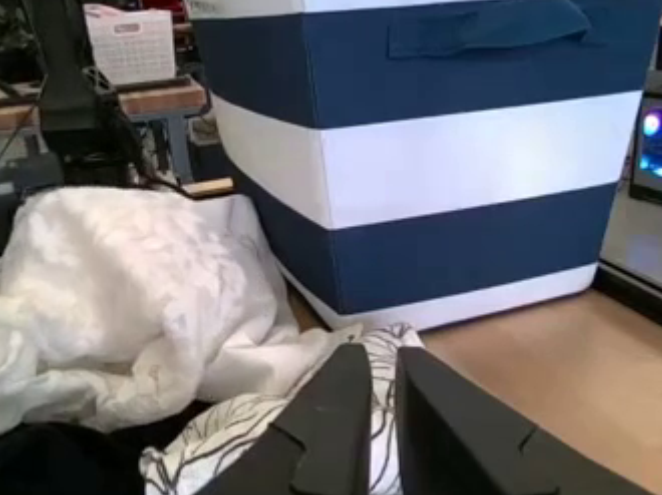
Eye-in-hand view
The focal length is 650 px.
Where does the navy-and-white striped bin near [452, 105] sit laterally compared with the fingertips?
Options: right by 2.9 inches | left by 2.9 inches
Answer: right by 2.9 inches
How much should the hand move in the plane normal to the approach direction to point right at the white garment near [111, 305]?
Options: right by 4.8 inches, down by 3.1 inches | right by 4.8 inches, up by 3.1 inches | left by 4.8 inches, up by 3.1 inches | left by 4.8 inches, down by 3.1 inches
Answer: left by 4.8 inches, down by 3.1 inches
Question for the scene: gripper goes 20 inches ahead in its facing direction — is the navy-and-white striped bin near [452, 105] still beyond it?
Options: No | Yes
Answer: No
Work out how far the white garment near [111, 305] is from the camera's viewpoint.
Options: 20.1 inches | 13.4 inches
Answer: 13.4 inches
